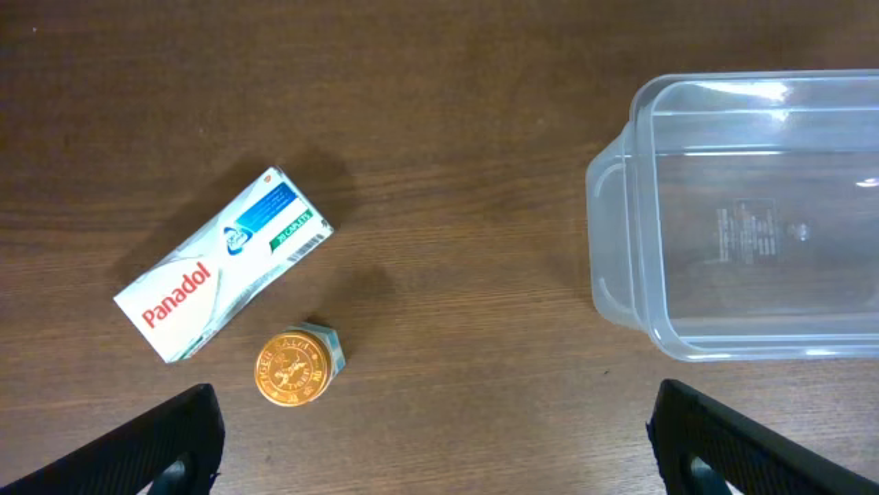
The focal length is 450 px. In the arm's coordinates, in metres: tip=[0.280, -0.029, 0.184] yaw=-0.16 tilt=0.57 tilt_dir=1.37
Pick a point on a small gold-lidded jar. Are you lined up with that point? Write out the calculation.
Small gold-lidded jar: pixel (300, 362)
Spot straight below the gripper: (431, 334)
Gap right in the picture: about -0.069 m
Gap up in the picture: about -0.010 m
Picture right, in the arm's axes = (cos(yaw), sin(yaw)) = (cos(-0.16), sin(-0.16)) = (0.987, -0.159)
Picture up, in the arm's axes = (-sin(yaw), cos(yaw)) = (0.159, 0.987)
Move = gap right * picture right + gap up * picture up = -0.069 * (0.987, -0.159) + (-0.010) * (0.159, 0.987) = (-0.070, 0.001) m
Goal = tip + move = (0.280, -0.029) + (-0.070, 0.001) = (0.210, -0.028) m
Distance to move = sqrt((-0.070)^2 + 0.001^2) = 0.070 m
Lined up (within 0.02 m)? 0.070 >= 0.02, so no
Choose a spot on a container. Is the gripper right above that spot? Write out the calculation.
Container: pixel (734, 178)
Spot straight below the gripper: (431, 334)
Gap right in the picture: about 0.208 m
Gap up in the picture: about 0.109 m
Picture right, in the arm's axes = (cos(yaw), sin(yaw)) = (cos(-0.16), sin(-0.16)) = (0.987, -0.159)
Picture up, in the arm's axes = (-sin(yaw), cos(yaw)) = (0.159, 0.987)
Move = gap right * picture right + gap up * picture up = 0.208 * (0.987, -0.159) + 0.109 * (0.159, 0.987) = (0.223, 0.075) m
Goal = tip + move = (0.280, -0.029) + (0.223, 0.075) = (0.503, 0.046) m
Distance to move = sqrt(0.223^2 + 0.075^2) = 0.235 m
Lined up (within 0.02 m)? 0.235 >= 0.02, so no
